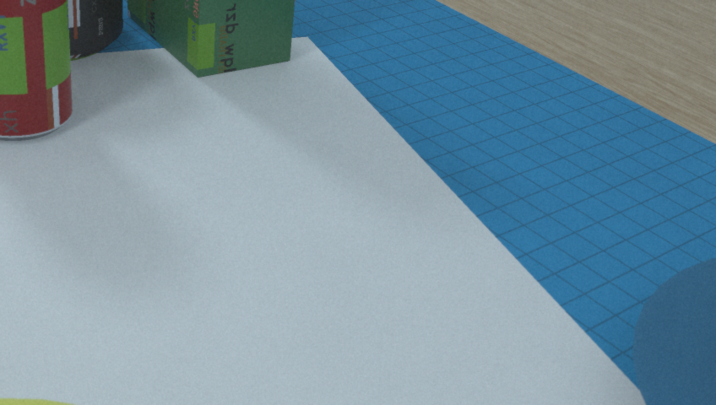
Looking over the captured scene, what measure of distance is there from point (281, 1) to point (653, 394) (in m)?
0.314

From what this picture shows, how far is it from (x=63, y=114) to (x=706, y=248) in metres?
0.309

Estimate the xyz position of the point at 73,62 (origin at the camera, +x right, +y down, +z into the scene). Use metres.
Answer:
(-0.155, -0.076, 0.561)

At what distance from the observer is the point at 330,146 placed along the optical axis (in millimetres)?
514

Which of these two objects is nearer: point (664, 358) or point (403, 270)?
point (664, 358)

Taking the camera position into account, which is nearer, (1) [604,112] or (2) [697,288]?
(2) [697,288]

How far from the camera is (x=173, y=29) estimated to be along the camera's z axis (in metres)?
0.572

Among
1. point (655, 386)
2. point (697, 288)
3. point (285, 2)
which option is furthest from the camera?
point (285, 2)

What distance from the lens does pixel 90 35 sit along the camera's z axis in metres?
0.556

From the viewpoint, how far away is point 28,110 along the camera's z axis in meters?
0.474

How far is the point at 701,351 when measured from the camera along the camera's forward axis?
38.9 cm

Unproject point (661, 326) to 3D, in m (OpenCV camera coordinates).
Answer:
(0.115, 0.047, 0.390)

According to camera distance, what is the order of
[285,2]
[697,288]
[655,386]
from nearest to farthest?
[655,386]
[697,288]
[285,2]

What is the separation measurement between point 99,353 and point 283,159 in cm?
16.1

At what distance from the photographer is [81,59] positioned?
565 mm

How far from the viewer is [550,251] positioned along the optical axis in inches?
17.98

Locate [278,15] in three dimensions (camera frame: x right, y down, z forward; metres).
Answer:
(-0.044, -0.104, 0.572)

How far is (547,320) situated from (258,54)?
248 mm

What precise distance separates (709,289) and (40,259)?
0.886 ft

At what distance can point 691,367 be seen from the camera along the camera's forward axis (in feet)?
1.245

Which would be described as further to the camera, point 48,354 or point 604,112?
point 604,112

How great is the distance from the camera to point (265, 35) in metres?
0.574

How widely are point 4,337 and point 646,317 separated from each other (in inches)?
9.35
